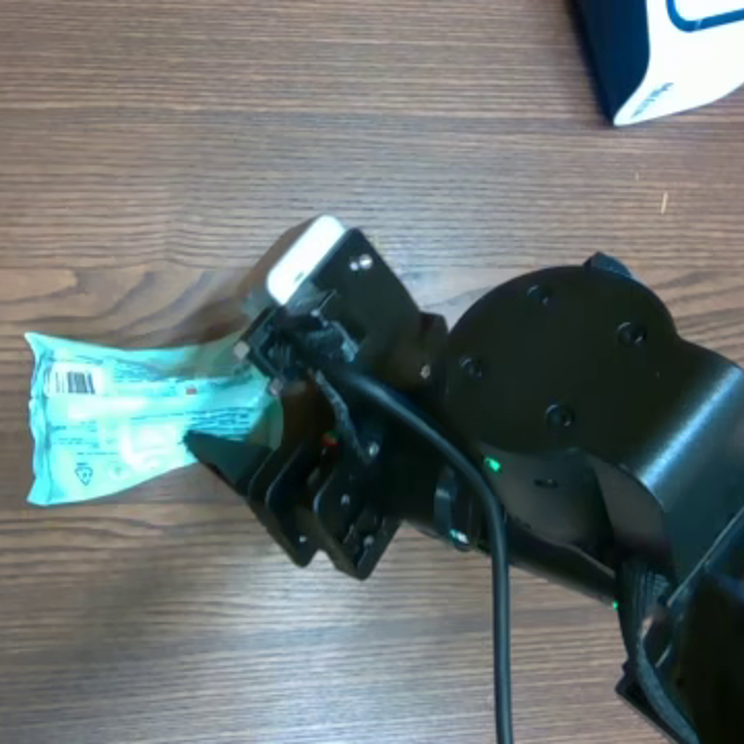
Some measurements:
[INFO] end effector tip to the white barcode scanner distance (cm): 37.4
